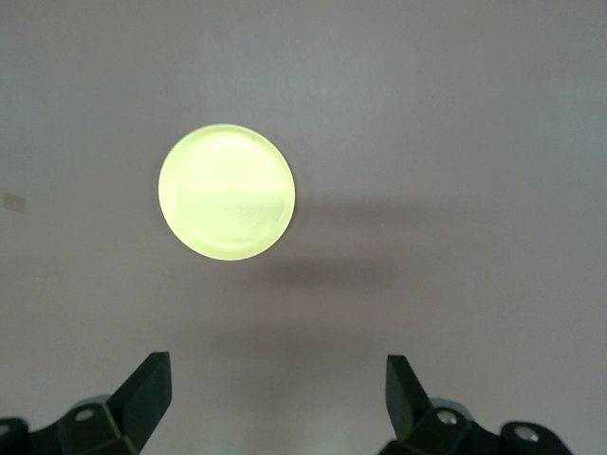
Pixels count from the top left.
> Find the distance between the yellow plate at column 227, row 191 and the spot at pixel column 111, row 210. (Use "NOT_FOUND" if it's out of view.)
Straight-line distance, the yellow plate at column 227, row 191 to the spot at pixel column 111, row 210: 17.1 cm.
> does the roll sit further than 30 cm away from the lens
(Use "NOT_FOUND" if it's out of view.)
NOT_FOUND
